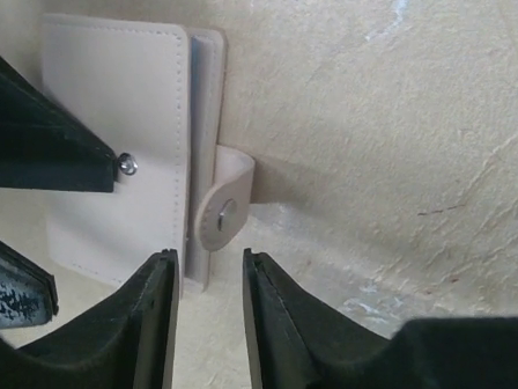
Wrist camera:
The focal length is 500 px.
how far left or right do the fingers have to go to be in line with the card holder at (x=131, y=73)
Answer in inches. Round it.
1 inch left, approximately.
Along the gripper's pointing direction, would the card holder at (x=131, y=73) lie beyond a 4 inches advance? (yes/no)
no
